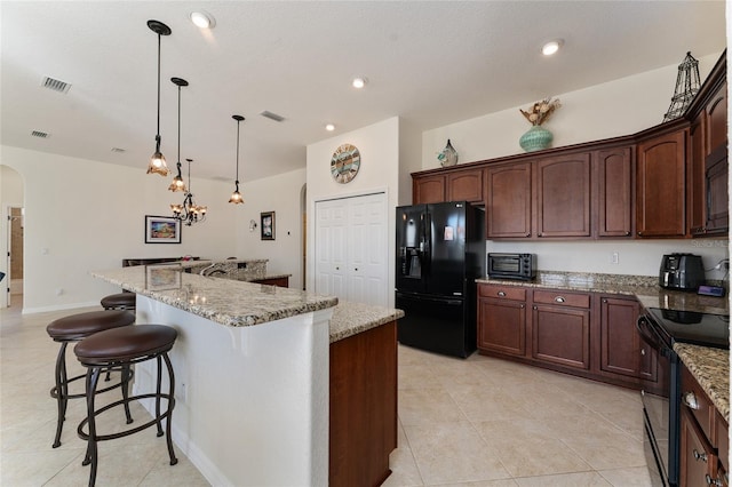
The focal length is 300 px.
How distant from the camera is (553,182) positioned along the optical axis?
3.04 m

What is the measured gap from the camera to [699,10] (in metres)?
2.10

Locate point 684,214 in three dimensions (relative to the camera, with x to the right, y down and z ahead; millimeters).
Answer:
(2434, -223, 2285)

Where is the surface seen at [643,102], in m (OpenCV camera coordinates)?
(2.68, -1.37, 2.89)

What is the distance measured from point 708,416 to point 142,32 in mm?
3769

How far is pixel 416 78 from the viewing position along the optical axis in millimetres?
2930

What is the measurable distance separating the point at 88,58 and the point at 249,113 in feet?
4.88

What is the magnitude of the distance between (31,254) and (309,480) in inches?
275

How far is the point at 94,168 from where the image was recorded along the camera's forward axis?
5.85m

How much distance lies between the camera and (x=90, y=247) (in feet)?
19.1

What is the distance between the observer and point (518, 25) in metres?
2.22

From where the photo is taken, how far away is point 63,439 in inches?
75.6

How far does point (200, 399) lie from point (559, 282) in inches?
129

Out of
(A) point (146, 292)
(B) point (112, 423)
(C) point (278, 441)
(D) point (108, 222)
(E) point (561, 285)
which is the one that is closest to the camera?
(C) point (278, 441)

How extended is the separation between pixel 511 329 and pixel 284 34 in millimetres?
3375

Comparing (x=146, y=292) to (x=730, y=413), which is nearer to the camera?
(x=730, y=413)

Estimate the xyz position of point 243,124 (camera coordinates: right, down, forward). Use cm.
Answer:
(-168, -163, 407)

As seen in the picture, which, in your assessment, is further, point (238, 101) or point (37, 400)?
point (238, 101)

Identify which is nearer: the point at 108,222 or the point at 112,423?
the point at 112,423

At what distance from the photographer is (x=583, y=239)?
2900 mm

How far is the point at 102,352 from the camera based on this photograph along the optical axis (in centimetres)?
144

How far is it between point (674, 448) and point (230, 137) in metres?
5.37

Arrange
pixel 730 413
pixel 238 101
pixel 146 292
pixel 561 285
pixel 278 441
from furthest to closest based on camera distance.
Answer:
pixel 238 101, pixel 561 285, pixel 146 292, pixel 278 441, pixel 730 413
